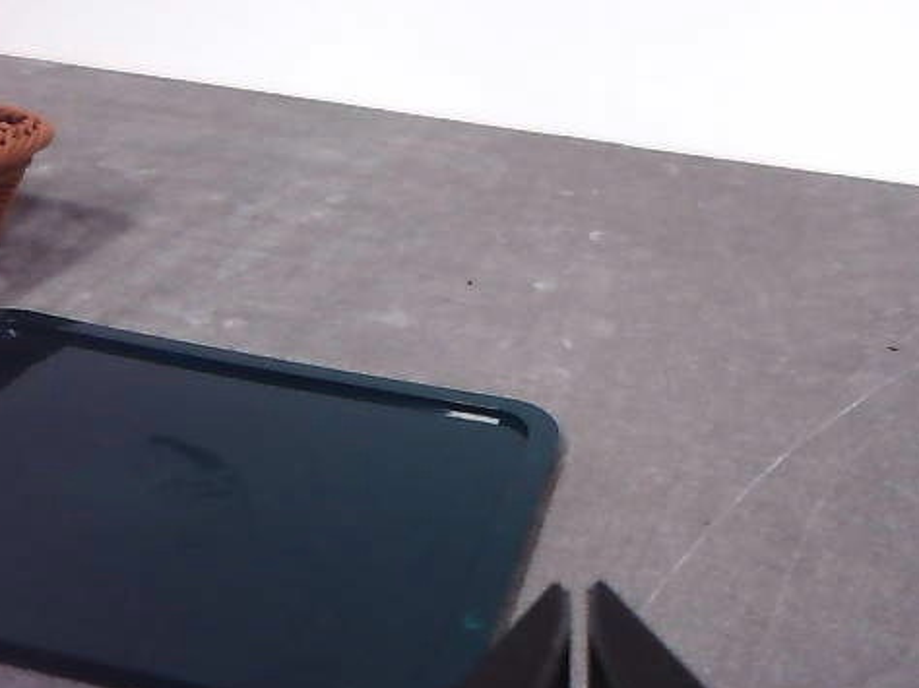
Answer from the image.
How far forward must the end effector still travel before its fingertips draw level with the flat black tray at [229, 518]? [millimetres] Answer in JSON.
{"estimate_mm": 160}
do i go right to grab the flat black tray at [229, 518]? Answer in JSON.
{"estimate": false}
